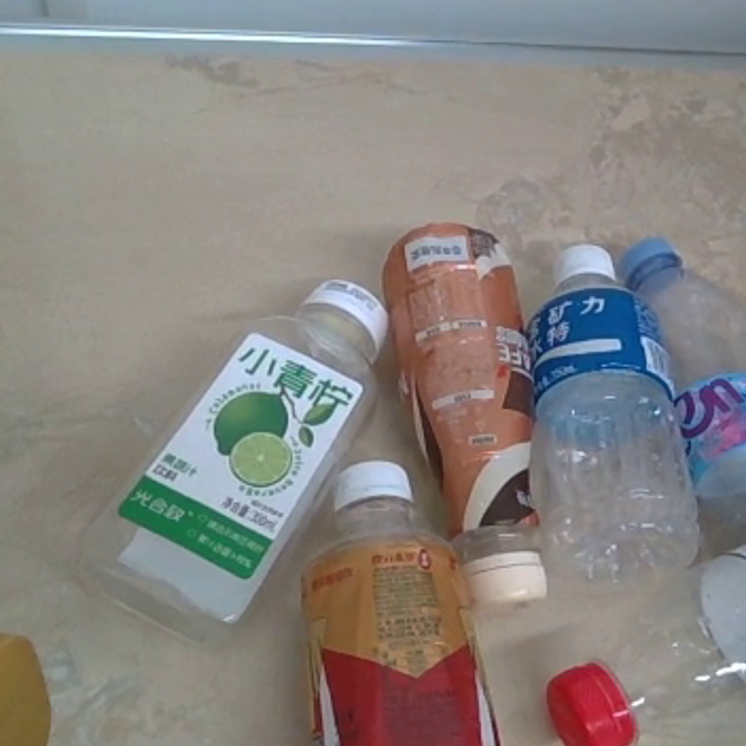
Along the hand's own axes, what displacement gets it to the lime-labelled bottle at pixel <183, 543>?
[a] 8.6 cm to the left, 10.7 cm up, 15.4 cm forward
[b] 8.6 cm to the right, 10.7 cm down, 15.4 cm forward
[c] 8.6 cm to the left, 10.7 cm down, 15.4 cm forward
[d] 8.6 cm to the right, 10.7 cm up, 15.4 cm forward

c

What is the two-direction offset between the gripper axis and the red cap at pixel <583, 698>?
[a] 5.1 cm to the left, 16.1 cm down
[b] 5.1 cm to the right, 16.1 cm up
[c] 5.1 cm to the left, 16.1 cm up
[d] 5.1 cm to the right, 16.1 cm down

d

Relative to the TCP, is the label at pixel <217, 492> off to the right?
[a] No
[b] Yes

a

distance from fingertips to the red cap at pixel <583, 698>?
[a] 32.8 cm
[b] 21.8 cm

b

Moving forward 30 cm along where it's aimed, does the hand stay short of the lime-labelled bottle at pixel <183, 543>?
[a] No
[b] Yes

a

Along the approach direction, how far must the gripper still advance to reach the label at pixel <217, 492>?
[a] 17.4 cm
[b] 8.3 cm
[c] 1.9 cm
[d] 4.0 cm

a

